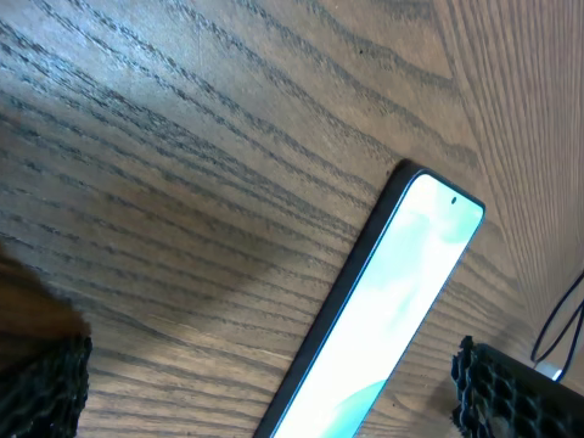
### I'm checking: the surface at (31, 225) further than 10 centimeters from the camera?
No.

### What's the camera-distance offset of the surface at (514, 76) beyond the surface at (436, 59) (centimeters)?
3.7 centimeters.

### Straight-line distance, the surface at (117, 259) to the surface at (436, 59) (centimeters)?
11.6 centimeters.

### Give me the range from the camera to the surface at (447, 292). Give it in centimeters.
23.0 centimeters.

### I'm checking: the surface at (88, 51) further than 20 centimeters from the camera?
No.

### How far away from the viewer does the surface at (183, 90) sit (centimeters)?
8.3 centimeters.

